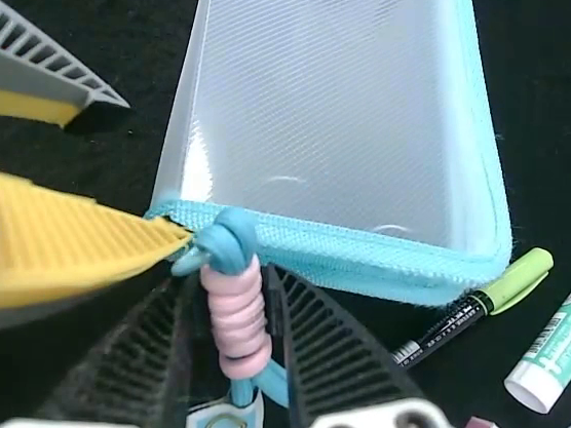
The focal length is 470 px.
Input: Say the depth of the point at (319, 114). In m, please.
Output: Around 0.238 m.
Input: Measured from the camera, is the point at (235, 114) farther than the point at (99, 223)?
Output: Yes.
Input: what is distance of the point at (246, 151) to the camera
In m, please.
Output: Close to 0.223 m.
Input: How far is the point at (226, 184) from me, looking through this camera (m)?
Output: That's 0.214 m.
Input: Estimate how far from the lens the point at (523, 373) is. In m, please.
Output: That's 0.224 m.
Input: what is distance of the point at (405, 351) to the camera
In m, please.
Output: Estimated at 0.216 m.
